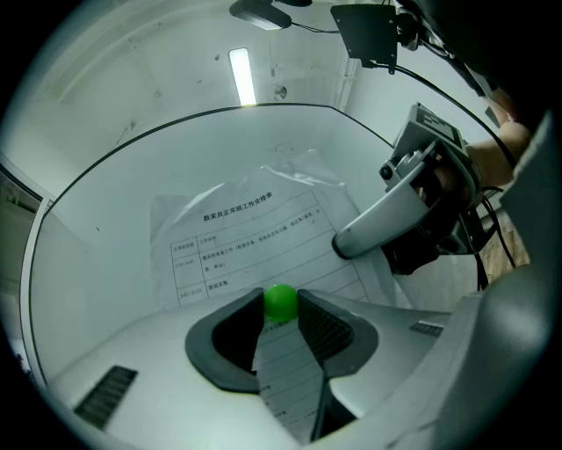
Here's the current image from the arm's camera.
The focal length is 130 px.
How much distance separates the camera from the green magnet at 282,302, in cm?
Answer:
9.5
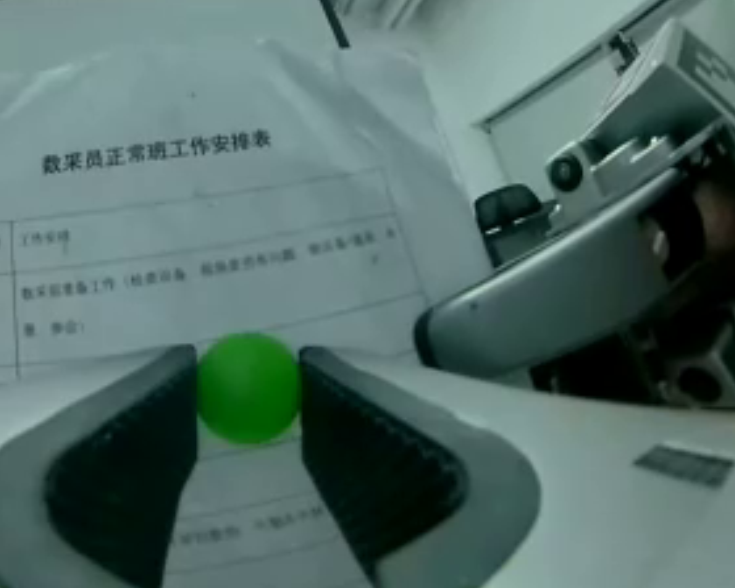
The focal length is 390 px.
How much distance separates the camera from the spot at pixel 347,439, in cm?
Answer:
10.6
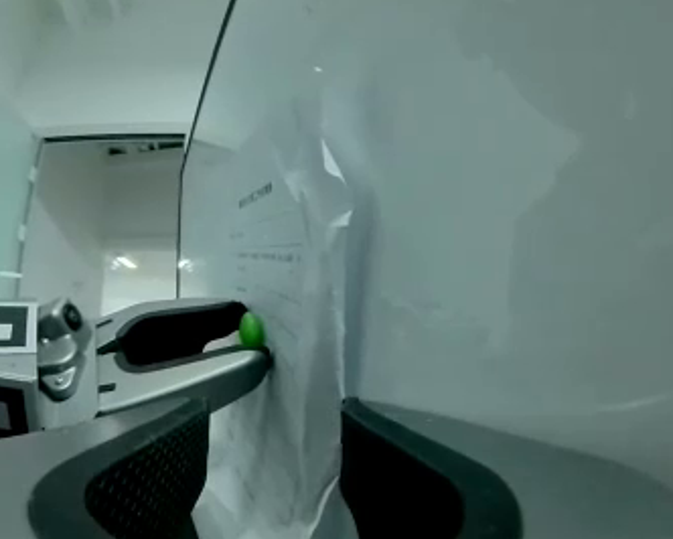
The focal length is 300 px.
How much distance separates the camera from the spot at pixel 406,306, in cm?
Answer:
9.3
